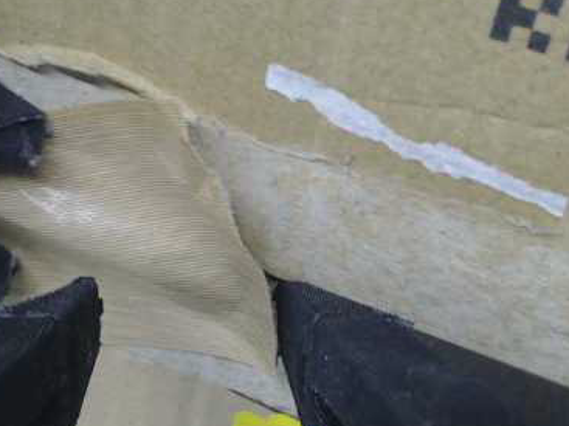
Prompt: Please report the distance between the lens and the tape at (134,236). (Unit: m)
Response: approximately 0.16 meters

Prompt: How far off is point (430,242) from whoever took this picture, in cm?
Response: approximately 15 centimeters

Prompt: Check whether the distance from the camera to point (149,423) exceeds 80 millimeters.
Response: yes

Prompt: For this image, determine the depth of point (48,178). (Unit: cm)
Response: approximately 17 centimeters

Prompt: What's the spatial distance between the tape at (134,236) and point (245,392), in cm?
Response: approximately 4 centimeters

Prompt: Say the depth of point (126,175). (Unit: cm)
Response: approximately 17 centimeters

